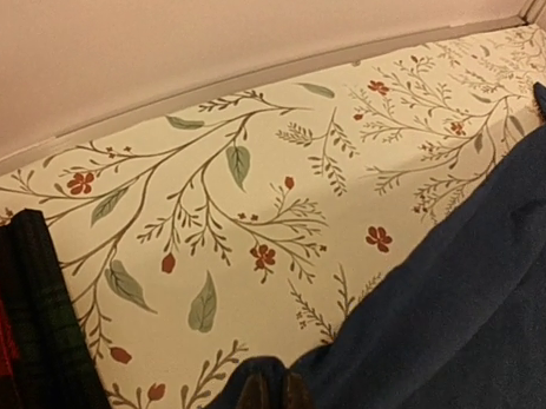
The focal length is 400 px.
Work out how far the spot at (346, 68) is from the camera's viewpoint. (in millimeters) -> 321
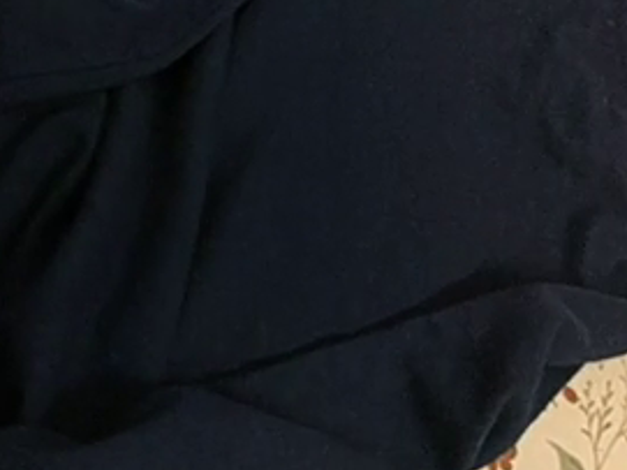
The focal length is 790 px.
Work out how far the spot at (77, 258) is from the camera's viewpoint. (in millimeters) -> 215
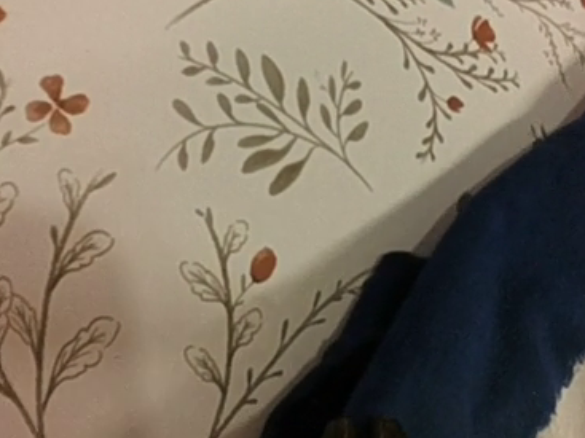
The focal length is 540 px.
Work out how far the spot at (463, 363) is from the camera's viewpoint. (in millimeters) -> 122
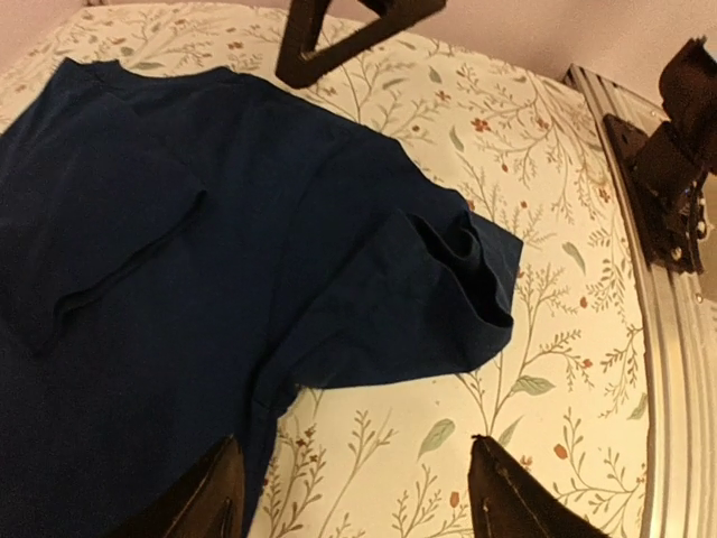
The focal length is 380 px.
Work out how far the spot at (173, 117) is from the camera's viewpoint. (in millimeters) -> 262
